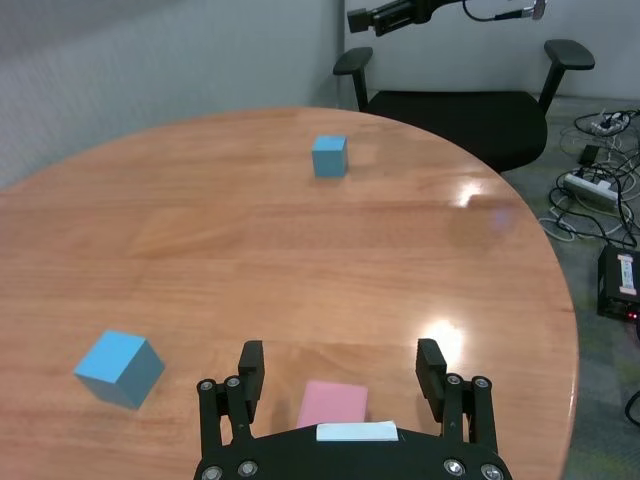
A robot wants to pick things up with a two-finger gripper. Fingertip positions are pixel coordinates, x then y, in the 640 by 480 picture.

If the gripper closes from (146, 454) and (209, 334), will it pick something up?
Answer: No

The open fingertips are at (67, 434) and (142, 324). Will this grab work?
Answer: Yes

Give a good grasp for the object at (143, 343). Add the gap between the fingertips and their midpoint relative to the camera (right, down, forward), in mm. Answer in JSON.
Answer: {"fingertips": [[122, 441], [131, 327]], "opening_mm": 80, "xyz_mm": [-114, 81, 237]}

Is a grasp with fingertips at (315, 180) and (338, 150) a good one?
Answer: Yes

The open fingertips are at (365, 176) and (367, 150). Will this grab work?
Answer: No

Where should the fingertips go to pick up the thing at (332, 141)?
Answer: [[307, 164], [357, 164]]

